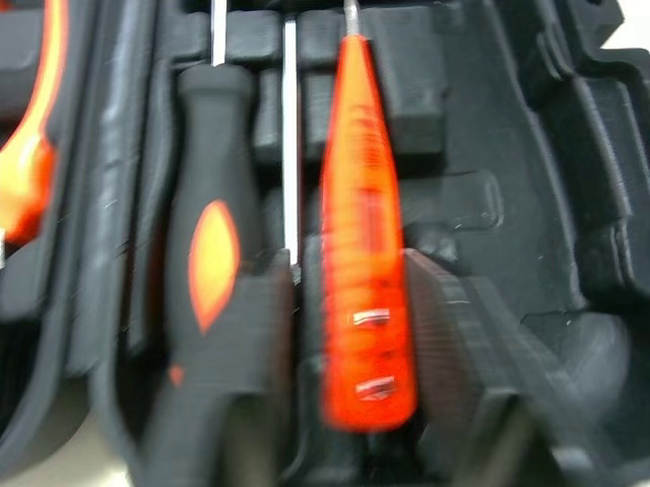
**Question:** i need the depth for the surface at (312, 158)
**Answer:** 11.9 centimetres

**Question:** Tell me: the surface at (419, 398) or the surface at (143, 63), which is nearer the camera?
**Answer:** the surface at (419, 398)

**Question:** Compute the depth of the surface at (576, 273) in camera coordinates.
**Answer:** 11.6 centimetres

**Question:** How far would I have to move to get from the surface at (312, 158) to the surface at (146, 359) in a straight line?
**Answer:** 7.1 centimetres

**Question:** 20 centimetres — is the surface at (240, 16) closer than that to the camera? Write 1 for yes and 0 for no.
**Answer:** 1

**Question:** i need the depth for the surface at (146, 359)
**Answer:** 10.2 centimetres

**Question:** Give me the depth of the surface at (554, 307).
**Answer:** 11.4 centimetres

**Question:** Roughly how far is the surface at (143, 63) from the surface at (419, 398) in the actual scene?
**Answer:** 11.7 centimetres

